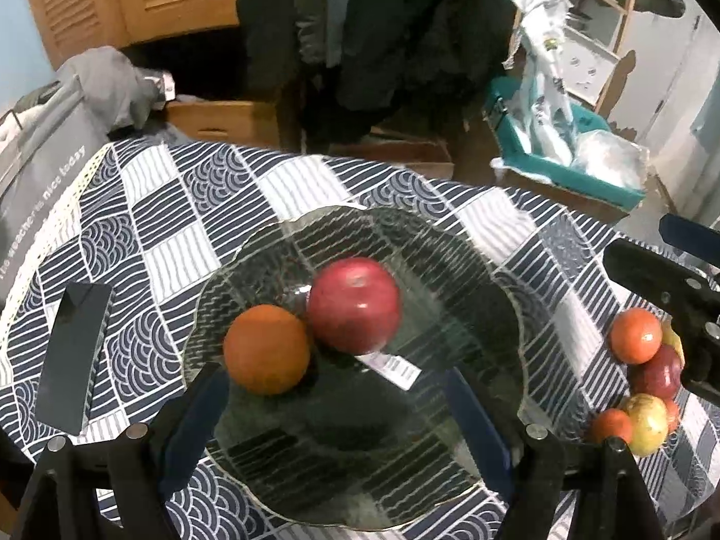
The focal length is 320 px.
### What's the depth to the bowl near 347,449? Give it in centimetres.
Somewhere near 21.5 centimetres.

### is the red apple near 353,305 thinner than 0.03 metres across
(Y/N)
N.

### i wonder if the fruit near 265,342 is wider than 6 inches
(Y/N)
N.

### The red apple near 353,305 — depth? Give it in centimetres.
The depth is 21.6 centimetres.

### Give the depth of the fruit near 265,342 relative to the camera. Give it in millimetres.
Its depth is about 209 millimetres.

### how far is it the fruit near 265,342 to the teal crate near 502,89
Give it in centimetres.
About 62.7 centimetres, straight-line.

